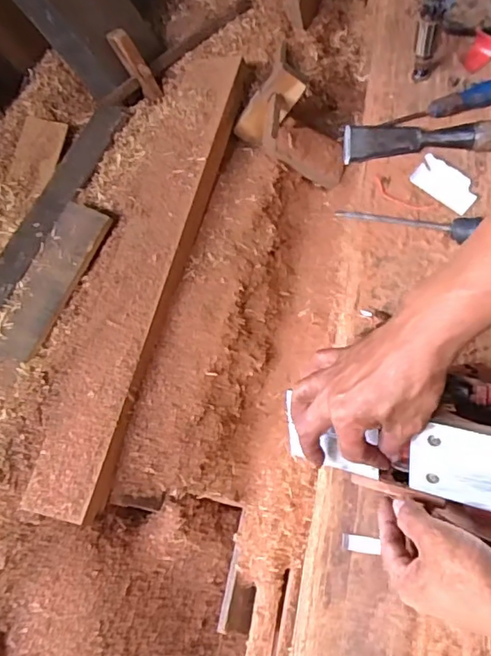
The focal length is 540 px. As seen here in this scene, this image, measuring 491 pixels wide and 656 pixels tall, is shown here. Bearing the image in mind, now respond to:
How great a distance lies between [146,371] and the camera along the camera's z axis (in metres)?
0.747

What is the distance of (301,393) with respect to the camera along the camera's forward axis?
48.3cm

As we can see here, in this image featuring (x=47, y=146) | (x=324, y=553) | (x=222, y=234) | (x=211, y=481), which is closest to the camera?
(x=324, y=553)

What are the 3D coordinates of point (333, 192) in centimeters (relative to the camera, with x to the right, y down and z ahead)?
(15.1, -23.2, 93.1)

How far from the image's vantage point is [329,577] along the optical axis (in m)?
0.520

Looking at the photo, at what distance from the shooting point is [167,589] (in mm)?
801

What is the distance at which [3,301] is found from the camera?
85.6 cm

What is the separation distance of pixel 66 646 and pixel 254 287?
1.863 feet

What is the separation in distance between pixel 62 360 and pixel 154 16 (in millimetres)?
734

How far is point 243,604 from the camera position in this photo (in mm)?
755

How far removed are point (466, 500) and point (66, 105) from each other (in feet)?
3.046

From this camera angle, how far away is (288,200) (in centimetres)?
90.7

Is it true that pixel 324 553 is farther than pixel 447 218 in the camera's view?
No

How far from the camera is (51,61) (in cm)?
101.5

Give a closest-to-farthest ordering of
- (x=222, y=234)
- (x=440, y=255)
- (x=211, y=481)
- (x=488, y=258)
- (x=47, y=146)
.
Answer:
(x=488, y=258), (x=440, y=255), (x=211, y=481), (x=222, y=234), (x=47, y=146)

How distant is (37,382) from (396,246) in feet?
1.694

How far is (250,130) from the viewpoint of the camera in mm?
901

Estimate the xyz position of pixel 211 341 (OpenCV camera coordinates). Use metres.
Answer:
(-0.048, 0.020, 0.770)

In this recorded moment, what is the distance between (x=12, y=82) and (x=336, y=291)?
72.9 centimetres

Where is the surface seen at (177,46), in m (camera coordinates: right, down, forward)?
(-0.126, -0.521, 1.009)

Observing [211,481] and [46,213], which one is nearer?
[211,481]

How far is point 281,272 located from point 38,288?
0.378 meters

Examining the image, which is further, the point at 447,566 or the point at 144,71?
the point at 144,71
